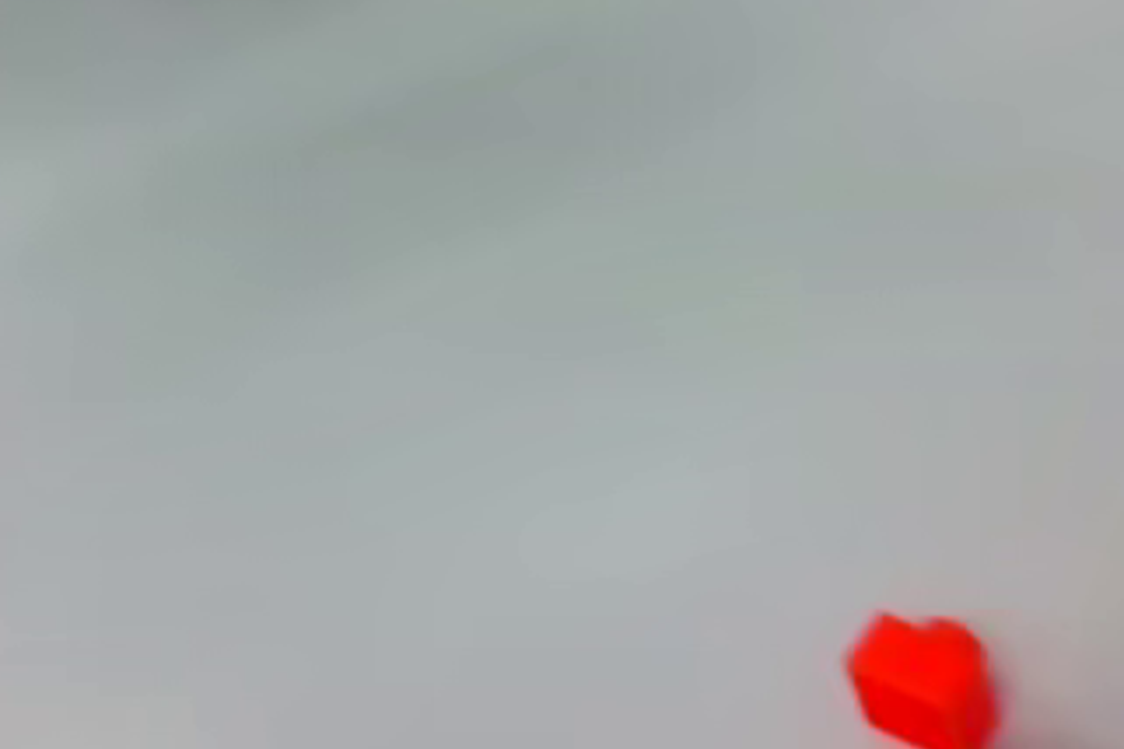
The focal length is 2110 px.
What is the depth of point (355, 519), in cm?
35.7
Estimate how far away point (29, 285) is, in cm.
43.5
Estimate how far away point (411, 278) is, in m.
0.396
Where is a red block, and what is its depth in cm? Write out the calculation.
Position in the image: (922, 673)
Edge pixels: (856, 645), (997, 715)
Apparent size = sqrt((997 - 856)^2 + (715 - 645)^2) = 157 px
True size ≈ 2.0 cm
Distance from the camera = focal length * true size / apparent size = 2110 * 2.0 / 157 = 26.9 cm
